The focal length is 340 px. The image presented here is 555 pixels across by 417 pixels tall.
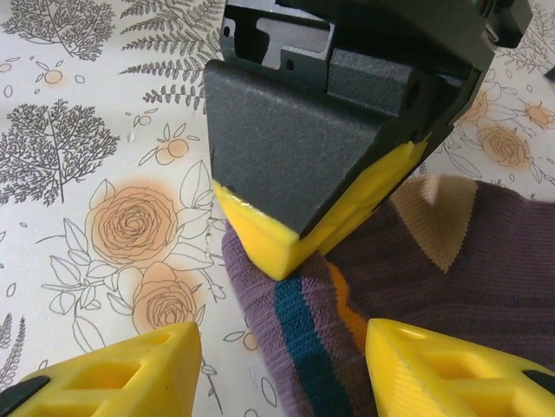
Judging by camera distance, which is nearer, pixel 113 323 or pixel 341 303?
pixel 341 303

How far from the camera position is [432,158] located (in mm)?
185

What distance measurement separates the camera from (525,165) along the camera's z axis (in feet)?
0.621

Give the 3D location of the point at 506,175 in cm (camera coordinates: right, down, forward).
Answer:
(12.6, -1.8, 18.5)

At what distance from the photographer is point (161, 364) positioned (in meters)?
0.068

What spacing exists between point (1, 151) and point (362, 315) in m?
0.181

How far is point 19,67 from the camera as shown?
0.181 meters

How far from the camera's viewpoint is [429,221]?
15.2cm

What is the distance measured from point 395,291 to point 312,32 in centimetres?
10.0

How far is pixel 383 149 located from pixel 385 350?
0.047 metres

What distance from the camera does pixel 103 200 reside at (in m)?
0.157

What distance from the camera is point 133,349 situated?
74 mm

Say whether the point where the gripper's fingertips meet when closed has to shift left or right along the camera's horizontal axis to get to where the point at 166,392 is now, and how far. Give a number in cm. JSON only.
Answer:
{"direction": "left", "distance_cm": 2.4}

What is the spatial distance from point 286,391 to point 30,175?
0.150 m

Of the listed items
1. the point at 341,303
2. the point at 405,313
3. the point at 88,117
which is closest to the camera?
the point at 341,303

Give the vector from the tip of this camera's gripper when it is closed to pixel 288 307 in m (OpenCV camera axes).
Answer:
(0.001, -0.004, 0.015)

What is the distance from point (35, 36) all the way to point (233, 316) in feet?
0.628

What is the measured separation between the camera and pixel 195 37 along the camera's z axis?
0.660 ft

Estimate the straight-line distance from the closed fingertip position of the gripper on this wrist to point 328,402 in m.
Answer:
0.023

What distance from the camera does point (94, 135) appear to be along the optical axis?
0.556 ft

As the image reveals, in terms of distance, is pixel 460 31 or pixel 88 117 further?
pixel 88 117

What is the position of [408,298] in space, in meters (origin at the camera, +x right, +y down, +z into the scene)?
(0.051, 0.036, 0.135)

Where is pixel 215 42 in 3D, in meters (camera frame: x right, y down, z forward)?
(-0.039, -0.099, 0.201)

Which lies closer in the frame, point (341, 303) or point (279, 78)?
point (279, 78)

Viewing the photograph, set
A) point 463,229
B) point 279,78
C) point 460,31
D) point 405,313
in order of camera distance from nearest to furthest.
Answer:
point 460,31, point 279,78, point 405,313, point 463,229

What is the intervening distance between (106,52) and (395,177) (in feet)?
0.585

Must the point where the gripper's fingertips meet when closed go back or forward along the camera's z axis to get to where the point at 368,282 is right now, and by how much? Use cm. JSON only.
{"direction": "forward", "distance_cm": 3.9}
